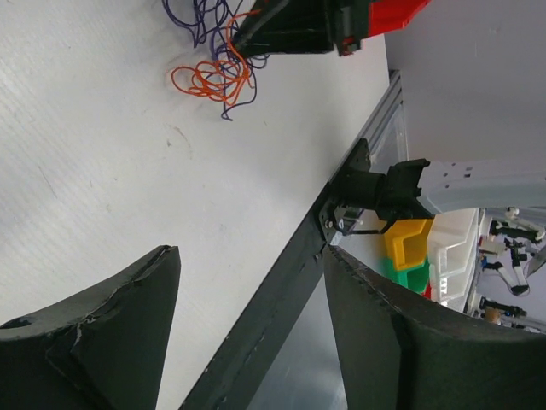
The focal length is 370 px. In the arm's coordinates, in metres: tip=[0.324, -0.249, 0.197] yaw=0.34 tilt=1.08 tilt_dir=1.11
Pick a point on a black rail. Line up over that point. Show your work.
Black rail: at (289, 282)
Where the gripper would land: (49, 202)
Gap right in the picture ≈ 0.319 m
Gap up in the picture ≈ -0.169 m
Picture right, in the arm's axes = (cos(yaw), sin(yaw)) = (cos(0.34), sin(0.34)) = (0.943, 0.333)
Picture up, in the arm's axes = (-sin(yaw), cos(yaw)) = (-0.333, 0.943)
Move = gap right × picture right + gap up × picture up = 0.319 × (0.943, 0.333) + (-0.169) × (-0.333, 0.943) = (0.357, -0.053) m
Target = tip + move = (0.324, -0.249) + (0.357, -0.053) = (0.681, -0.302) m
Length of the move = √(0.357² + (-0.053)²) = 0.361 m
Lined up before the move (within 0.02 m)? 0.361 ≥ 0.02, so no
